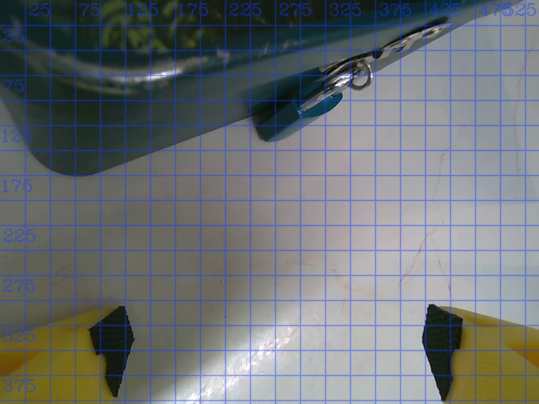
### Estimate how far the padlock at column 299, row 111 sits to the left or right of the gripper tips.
Right by 8 mm.

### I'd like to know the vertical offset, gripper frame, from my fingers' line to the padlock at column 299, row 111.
Up by 51 mm.

